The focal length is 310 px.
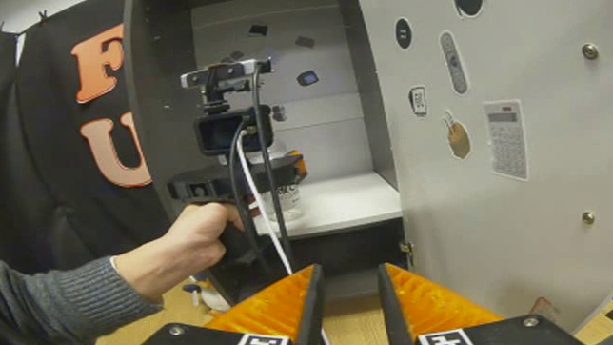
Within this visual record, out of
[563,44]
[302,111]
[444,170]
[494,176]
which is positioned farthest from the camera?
[302,111]

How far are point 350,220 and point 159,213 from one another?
2.698 feet

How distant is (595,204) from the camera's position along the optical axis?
0.101 meters

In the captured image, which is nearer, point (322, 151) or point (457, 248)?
point (457, 248)

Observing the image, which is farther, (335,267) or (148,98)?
(335,267)

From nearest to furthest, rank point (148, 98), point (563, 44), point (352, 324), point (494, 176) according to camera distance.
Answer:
point (563, 44) < point (494, 176) < point (148, 98) < point (352, 324)

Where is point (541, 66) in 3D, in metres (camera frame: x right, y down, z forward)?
(0.127, -0.065, 0.120)

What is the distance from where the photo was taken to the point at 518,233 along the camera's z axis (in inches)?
7.17

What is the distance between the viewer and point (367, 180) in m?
0.763

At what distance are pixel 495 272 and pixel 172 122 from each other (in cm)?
58.4

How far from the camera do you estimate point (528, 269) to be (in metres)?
0.171

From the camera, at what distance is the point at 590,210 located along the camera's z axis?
0.105 m

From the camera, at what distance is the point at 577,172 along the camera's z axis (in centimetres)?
11.3

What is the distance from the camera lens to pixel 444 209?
0.317 meters

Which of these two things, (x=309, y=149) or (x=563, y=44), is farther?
(x=309, y=149)

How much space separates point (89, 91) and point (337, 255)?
1044mm

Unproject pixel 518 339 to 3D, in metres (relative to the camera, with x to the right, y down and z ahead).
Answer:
(0.061, 0.060, 0.061)

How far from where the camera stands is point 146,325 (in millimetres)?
657

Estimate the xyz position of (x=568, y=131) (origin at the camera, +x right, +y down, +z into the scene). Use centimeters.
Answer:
(13.7, -2.2, 11.4)

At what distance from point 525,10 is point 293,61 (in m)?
0.731

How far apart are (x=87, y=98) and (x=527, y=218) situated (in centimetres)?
122.6

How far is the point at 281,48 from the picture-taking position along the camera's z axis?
0.764 m

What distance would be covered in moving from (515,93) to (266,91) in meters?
0.723
